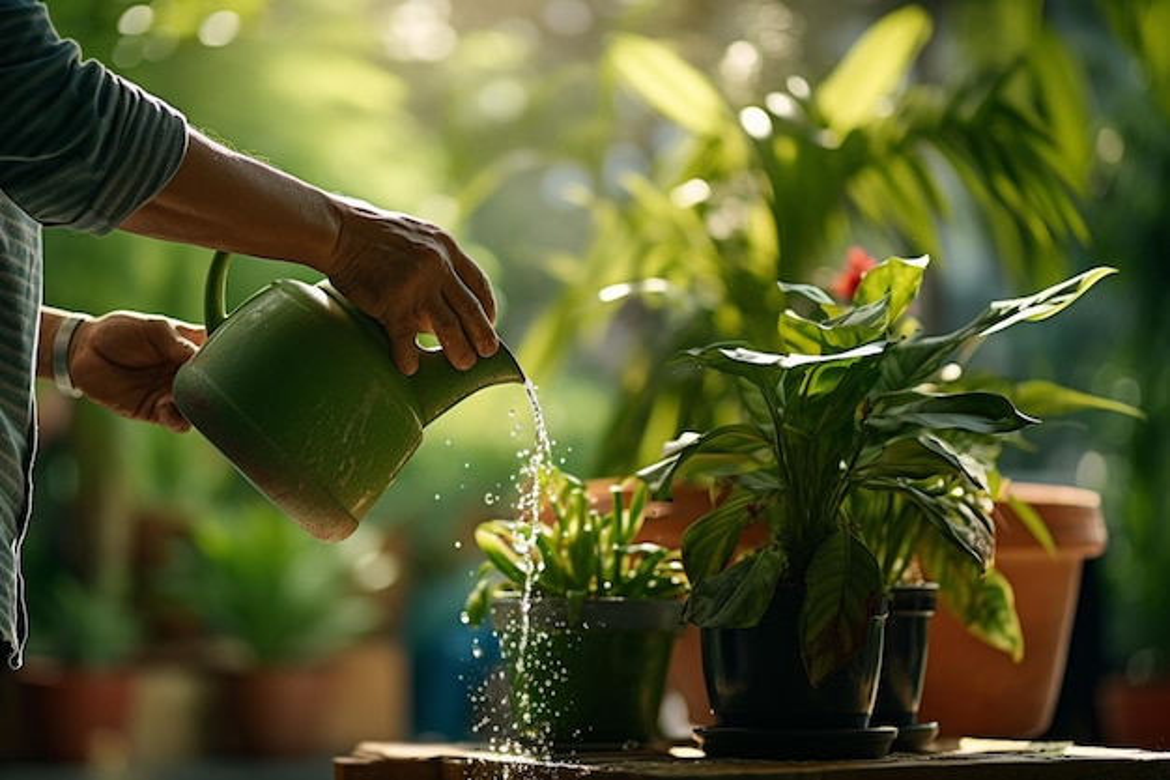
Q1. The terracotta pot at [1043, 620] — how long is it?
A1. close to 0.23 m

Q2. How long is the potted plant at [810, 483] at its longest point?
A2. around 0.37 m

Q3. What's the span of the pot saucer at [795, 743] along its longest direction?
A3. That's around 0.13 m.

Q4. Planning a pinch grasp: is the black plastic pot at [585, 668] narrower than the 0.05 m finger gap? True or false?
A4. false

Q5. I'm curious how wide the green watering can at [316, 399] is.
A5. 0.16 m, roughly.

